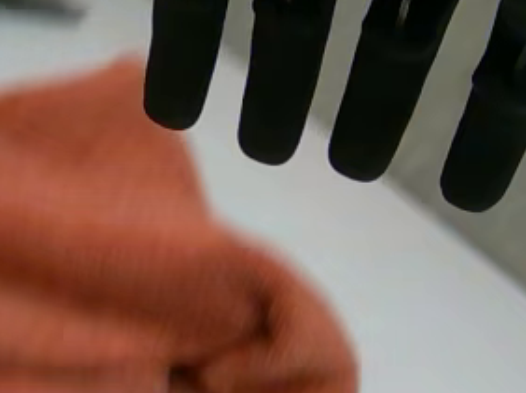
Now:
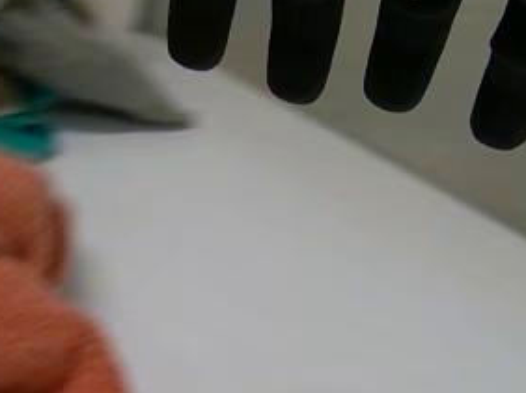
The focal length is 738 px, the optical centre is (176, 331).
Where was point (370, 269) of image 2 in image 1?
[232, 174]
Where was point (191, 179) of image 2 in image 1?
[77, 70]
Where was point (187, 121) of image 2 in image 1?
[78, 12]
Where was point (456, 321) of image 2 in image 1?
[298, 228]
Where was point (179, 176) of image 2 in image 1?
[67, 65]
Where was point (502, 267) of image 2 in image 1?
[346, 187]
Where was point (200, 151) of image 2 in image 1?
[88, 44]
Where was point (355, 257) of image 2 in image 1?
[220, 163]
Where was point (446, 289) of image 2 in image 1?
[295, 200]
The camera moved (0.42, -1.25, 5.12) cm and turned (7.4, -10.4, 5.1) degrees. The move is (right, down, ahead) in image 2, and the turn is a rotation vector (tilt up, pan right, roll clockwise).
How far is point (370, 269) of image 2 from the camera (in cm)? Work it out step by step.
In image 1: (232, 174)
Lens distortion: small
Without the rotation = (232, 174) rotated by (-7.4, 10.4, -5.1) degrees = (357, 258)
Disparity in x = 357 − 370 = -13 px
Pixels from centre = 357 − 176 = 181 px
Depth = (focal length × move right − pixels from centre × move ahead) ÷ disparity = (738 × 0.42 − 181 × 5.12) ÷ (-13) = (309.96 − 926.72) ÷ (-13) = -616.76 ÷ (-13) = 47.4 cm
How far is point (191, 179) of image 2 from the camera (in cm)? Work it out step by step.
In image 1: (77, 70)
Lens distortion: small
Without the rotation = (77, 70) rotated by (-7.4, 10.4, -5.1) degrees = (195, 179)
Disparity in x = 195 − 191 = 4 px, too small to triangulate
Estimated depth ≈ 52.8 cm
